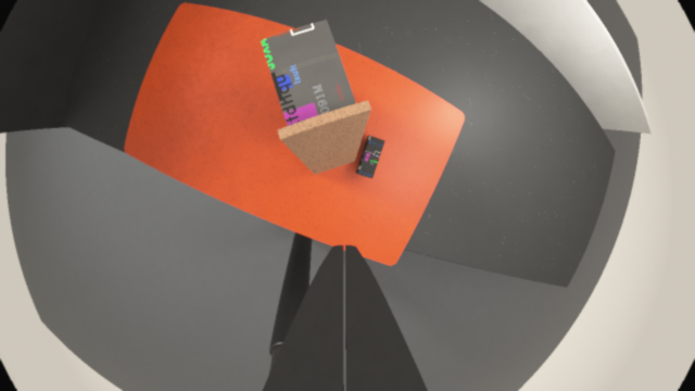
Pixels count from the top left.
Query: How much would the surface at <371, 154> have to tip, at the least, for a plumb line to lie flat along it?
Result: Approx. 89 deg
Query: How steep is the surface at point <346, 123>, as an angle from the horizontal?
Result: Approx. 74 deg
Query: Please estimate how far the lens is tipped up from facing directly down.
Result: Approx. 15 deg
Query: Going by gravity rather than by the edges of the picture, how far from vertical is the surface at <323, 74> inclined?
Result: Approx. 90 deg
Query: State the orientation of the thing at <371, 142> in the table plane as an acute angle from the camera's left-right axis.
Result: Approx. 72 deg
